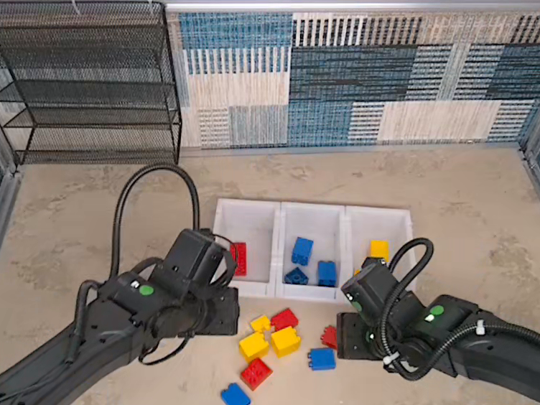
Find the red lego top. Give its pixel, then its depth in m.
(286, 319), 0.952 m
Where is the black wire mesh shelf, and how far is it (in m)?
(61, 82), 1.113 m
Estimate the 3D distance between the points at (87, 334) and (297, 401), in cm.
46.4
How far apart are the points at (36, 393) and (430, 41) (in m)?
0.934
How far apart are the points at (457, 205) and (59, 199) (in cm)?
83.0
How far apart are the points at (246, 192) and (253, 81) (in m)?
0.232
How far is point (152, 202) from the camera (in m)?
1.147
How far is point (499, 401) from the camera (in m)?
0.874
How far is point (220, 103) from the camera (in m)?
1.170
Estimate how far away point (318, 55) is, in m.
1.086
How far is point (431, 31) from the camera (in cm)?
104.7
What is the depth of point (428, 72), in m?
1.123
